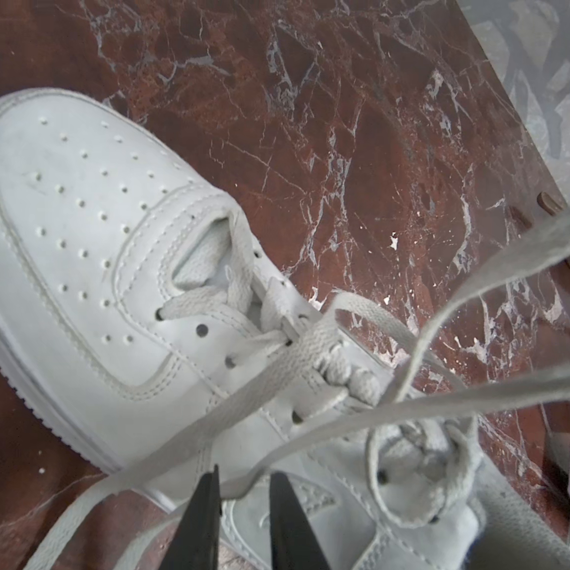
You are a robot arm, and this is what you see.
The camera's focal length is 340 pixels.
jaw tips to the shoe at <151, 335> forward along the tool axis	2.8 centimetres.
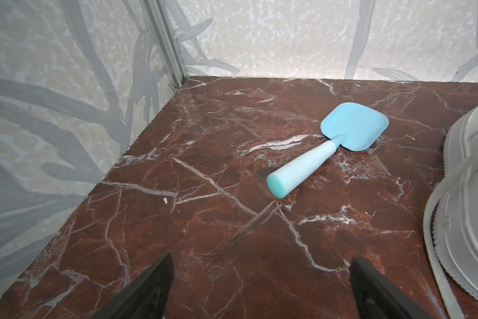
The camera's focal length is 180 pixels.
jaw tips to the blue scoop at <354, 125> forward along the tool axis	18.4 centimetres.
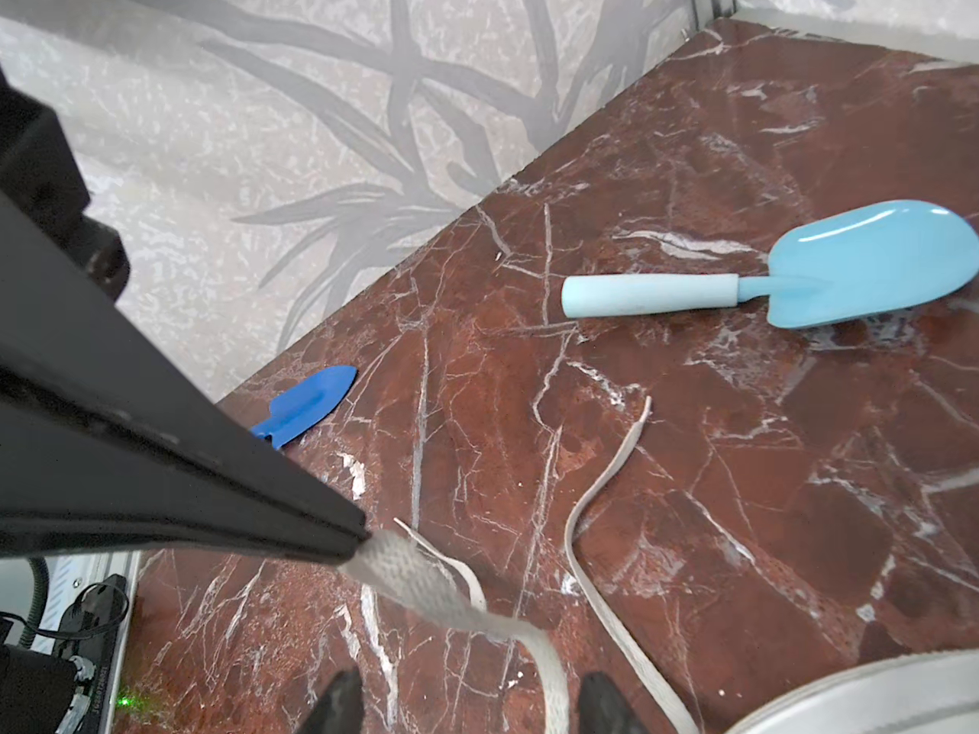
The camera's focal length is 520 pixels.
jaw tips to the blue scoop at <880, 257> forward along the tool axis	19.8 centimetres.
